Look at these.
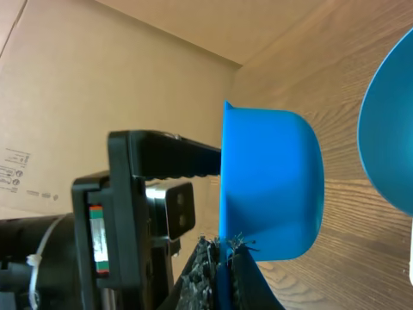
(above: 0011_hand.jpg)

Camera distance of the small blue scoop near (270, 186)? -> 0.105m.
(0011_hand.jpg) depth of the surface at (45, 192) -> 0.787m.
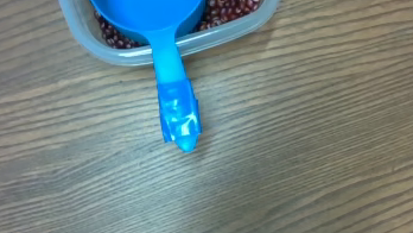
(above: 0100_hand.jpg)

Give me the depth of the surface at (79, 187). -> 0.350m.
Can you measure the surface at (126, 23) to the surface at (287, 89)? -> 0.152m.
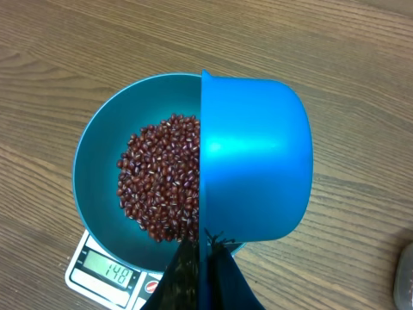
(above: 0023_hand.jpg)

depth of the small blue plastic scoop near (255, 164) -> 0.084m.
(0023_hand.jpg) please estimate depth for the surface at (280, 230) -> 0.095m.
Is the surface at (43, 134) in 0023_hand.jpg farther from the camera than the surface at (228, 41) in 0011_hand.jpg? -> No.
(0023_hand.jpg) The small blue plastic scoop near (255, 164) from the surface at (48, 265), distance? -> 0.318m.
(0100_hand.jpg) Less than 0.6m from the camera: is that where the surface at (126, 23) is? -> Yes.
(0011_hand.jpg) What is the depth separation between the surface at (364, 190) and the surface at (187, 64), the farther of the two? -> 0.583m.
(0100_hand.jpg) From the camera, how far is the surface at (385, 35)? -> 0.362m.
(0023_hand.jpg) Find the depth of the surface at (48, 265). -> 0.309m.
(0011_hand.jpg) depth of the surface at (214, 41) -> 0.830m.
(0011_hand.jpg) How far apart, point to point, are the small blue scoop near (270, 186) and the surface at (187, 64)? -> 0.887m.
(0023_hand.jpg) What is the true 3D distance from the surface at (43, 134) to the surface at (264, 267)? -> 0.310m.
